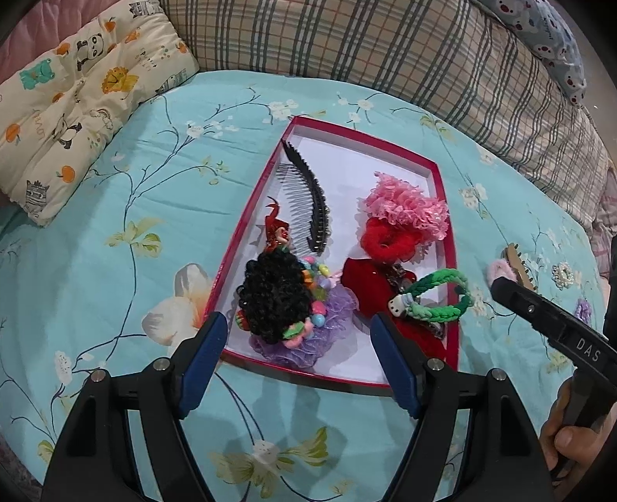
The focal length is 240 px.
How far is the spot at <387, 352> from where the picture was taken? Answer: 9.2 cm.
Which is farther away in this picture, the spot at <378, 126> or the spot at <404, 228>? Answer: The spot at <378, 126>.
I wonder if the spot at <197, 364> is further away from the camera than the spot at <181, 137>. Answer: No.
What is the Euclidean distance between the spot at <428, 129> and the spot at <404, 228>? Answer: 24.3 cm.
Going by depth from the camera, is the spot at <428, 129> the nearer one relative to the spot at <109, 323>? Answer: No.
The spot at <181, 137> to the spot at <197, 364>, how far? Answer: 30.2 cm.
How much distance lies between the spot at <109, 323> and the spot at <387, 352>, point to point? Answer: 21.1 cm.
